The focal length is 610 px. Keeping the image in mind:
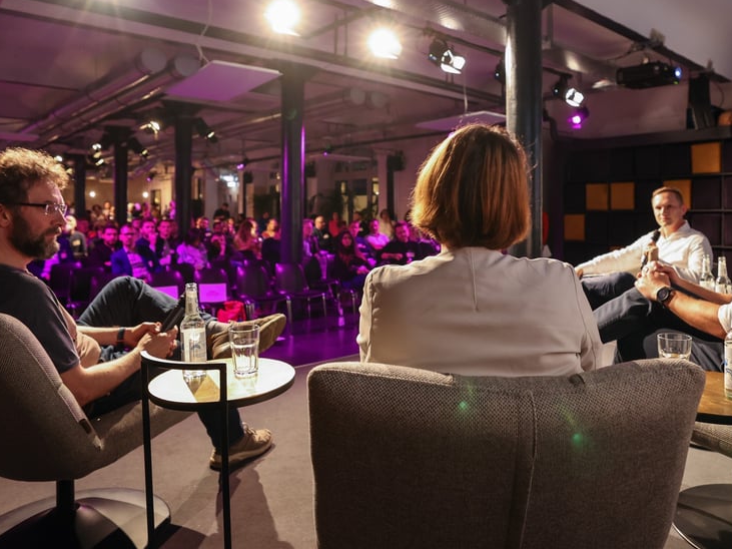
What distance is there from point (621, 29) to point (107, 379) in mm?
6619

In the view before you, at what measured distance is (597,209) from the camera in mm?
10859

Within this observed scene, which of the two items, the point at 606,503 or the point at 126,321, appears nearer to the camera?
the point at 606,503

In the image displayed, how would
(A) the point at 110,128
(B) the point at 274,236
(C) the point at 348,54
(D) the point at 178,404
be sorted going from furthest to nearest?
(A) the point at 110,128 → (B) the point at 274,236 → (C) the point at 348,54 → (D) the point at 178,404

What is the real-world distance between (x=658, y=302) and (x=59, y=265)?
20.4 ft

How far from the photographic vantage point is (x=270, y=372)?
2.21m

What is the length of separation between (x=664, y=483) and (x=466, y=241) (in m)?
0.69

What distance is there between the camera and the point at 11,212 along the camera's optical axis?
7.50 feet

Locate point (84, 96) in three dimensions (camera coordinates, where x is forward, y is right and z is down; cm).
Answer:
(1076, -469, -297)

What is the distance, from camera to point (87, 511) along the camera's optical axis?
8.14 ft

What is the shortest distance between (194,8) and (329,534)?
6873mm

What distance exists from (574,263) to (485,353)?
1029 centimetres

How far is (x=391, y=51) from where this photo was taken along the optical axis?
647cm

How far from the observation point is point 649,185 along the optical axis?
10.1m

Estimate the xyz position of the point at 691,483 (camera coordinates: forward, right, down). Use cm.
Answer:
(269, 153, 98)

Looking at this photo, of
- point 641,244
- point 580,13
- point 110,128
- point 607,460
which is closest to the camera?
point 607,460

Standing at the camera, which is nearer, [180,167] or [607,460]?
[607,460]

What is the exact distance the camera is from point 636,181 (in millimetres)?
10244

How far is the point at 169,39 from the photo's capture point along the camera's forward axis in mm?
7394

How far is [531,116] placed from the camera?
495cm

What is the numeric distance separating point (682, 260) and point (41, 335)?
12.9ft

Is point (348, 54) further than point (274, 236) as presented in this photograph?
No

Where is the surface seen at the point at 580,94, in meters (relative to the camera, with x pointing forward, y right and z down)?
(8.60, 3.08, -2.57)
